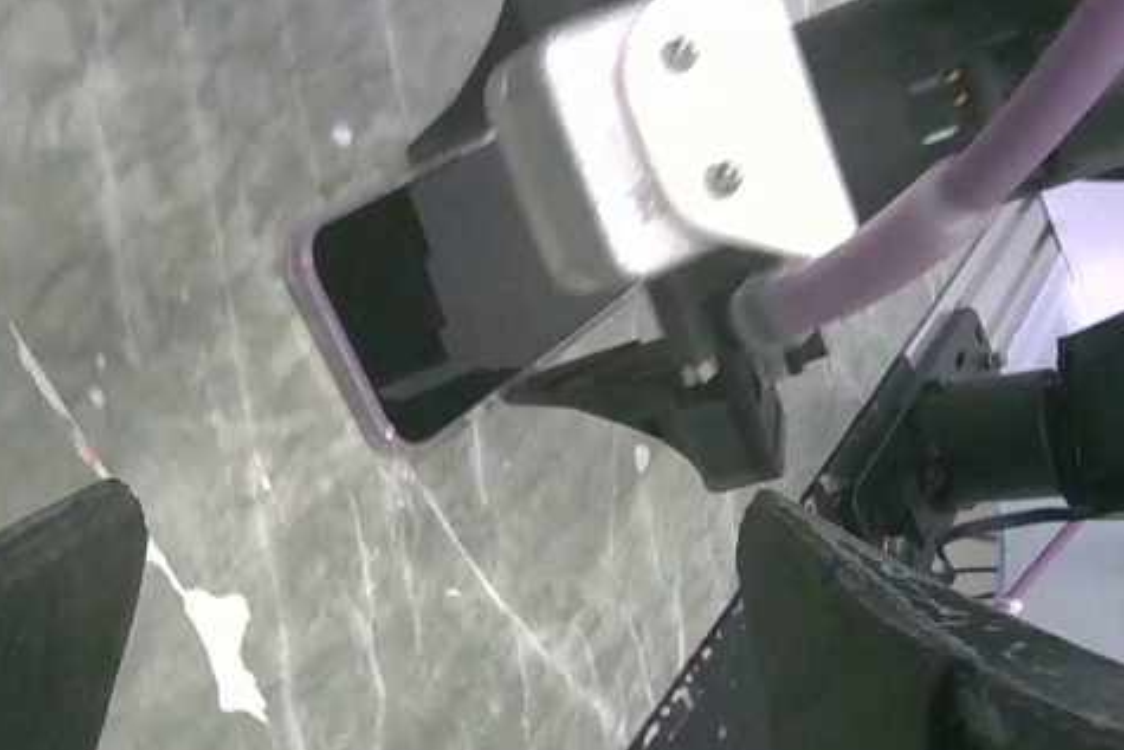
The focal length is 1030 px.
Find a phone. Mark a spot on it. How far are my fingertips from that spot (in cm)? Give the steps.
Where the fingertips would meet: pixel (435, 498), depth ~ 14.9 cm
Phone: pixel (434, 306), depth ~ 31.4 cm
Ahead = object depth - fingertip depth = 31.4 - 14.9 = 16.5 cm
Right of the fingertips ~ -0.7 cm
Down from the fingertips ~ -3.9 cm
Straight-line distance = sqrt(ahead**2 + right**2 + down**2) = sqrt(16.5**2 + (-0.7)**2 + (-3.9)**2) = 17.0 cm
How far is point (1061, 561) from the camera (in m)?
0.63
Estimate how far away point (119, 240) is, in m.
0.26
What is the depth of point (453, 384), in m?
0.32
